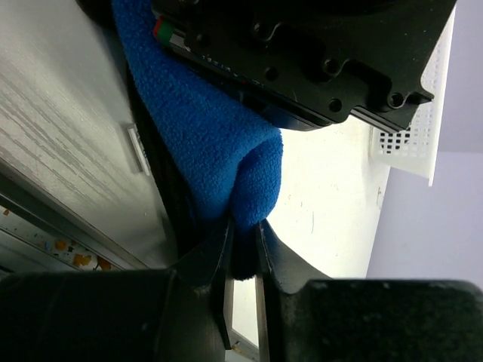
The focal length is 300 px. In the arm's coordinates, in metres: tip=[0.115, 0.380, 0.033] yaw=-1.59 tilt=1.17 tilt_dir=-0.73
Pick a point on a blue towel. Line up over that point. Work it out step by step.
Blue towel: at (225, 148)
Spot straight below the gripper: (206, 215)
Error right in the picture ≈ -0.029 m (measured parallel to the ground, though from here the point appears right of the landing spot)
Error up in the picture ≈ 0.035 m
Picture right, in the arm's axes = (cos(yaw), sin(yaw)) = (cos(-1.59), sin(-1.59)) = (-0.019, -1.000)
Picture up, in the arm's axes = (-sin(yaw), cos(yaw)) = (1.000, -0.019)
Move = error right × picture right + error up × picture up = -0.029 × (-0.019, -1.000) + 0.035 × (1.000, -0.019) = (0.036, 0.028) m
New position = tip + move = (0.115, 0.380) + (0.036, 0.028) = (0.151, 0.408) m
Distance to move = √(0.036² + 0.028²) = 0.046 m
Already lined up (within 0.02 m)? 0.046 ≥ 0.02, so no
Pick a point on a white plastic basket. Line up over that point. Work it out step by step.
White plastic basket: at (410, 150)
Spot straight below the gripper: (206, 215)
Error right in the picture ≈ 0.438 m
Error up in the picture ≈ 0.040 m
Picture right, in the arm's axes = (cos(yaw), sin(yaw)) = (cos(-1.59), sin(-1.59)) = (-0.019, -1.000)
Picture up, in the arm's axes = (-sin(yaw), cos(yaw)) = (1.000, -0.019)
Move = error right × picture right + error up × picture up = 0.438 × (-0.019, -1.000) + 0.040 × (1.000, -0.019) = (0.032, -0.439) m
New position = tip + move = (0.115, 0.380) + (0.032, -0.439) = (0.147, -0.059) m
Distance to move = √(0.032² + (-0.439)²) = 0.440 m
Already lined up (within 0.02 m)? 0.440 ≥ 0.02, so no
